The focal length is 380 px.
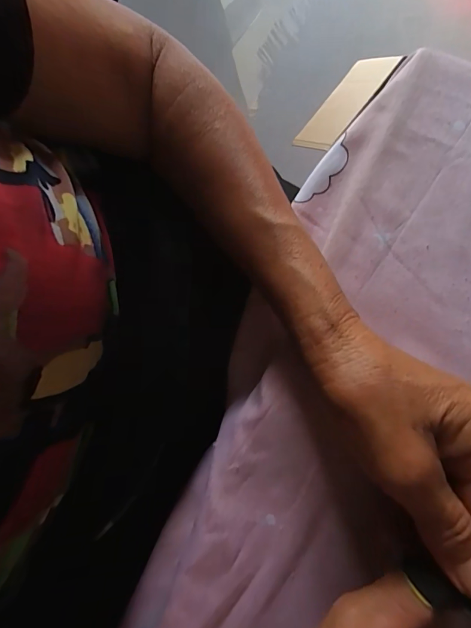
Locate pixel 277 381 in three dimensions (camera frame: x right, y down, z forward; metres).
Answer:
(0.029, 0.038, 0.240)

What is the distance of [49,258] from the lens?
16.7cm

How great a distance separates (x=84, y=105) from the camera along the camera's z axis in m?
0.20

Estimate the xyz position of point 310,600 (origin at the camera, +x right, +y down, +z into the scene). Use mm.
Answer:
(45, 152, 230)

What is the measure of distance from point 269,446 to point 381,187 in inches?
6.95

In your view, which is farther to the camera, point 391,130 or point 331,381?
point 391,130

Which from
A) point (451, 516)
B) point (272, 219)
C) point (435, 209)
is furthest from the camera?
point (435, 209)

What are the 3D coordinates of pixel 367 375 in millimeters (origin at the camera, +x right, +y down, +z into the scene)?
(60, 25, 166)

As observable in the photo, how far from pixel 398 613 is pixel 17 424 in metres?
0.17

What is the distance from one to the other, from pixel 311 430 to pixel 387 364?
0.258ft

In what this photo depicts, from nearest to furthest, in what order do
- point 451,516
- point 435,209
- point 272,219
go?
point 451,516, point 272,219, point 435,209

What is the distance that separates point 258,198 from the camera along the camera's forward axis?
0.21 metres

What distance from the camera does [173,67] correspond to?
0.22m

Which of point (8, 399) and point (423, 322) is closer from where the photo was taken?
point (8, 399)

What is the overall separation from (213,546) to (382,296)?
0.17m

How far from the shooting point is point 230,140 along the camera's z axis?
0.706 feet

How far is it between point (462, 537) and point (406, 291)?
12.7 cm

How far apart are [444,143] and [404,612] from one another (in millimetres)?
255

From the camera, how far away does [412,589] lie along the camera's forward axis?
0.17 meters

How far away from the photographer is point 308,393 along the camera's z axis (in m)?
0.23

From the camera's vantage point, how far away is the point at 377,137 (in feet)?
0.77

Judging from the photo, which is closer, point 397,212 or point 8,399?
point 8,399

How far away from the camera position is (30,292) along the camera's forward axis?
0.16 m
